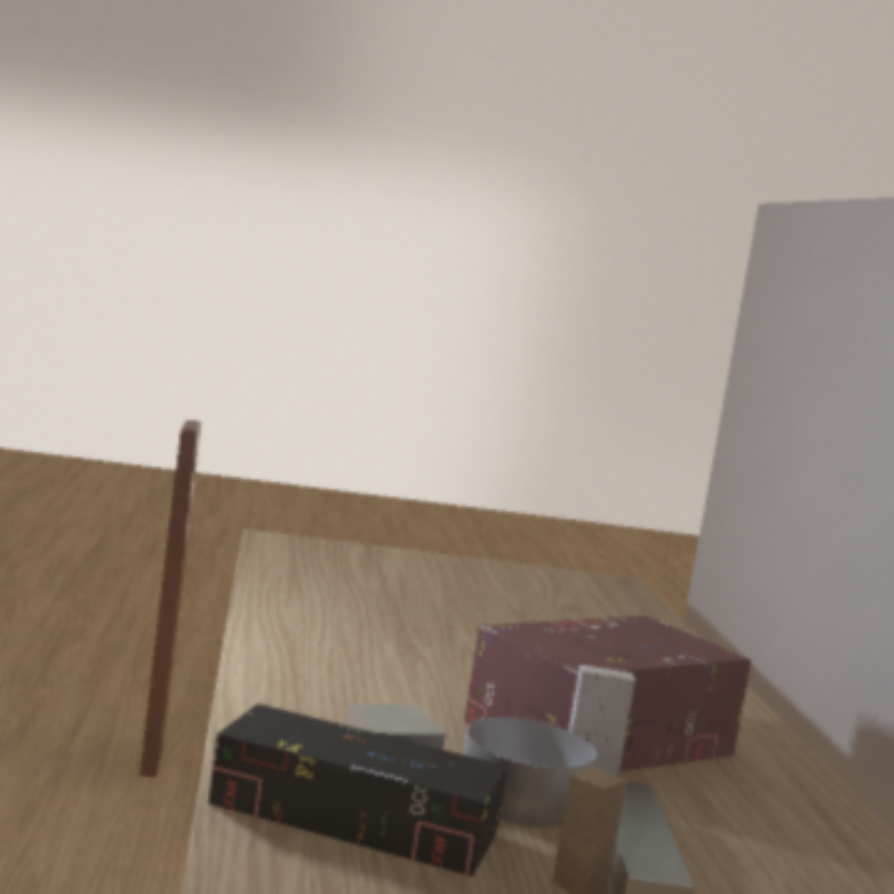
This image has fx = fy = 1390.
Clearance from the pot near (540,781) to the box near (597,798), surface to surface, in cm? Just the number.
6
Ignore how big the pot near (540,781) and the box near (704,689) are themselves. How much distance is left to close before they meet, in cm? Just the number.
3
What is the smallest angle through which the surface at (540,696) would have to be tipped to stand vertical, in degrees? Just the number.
0
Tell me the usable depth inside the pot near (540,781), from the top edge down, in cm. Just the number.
5
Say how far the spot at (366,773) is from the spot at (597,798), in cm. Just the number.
17
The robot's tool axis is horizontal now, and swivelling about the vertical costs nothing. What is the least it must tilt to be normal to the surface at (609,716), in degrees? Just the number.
0
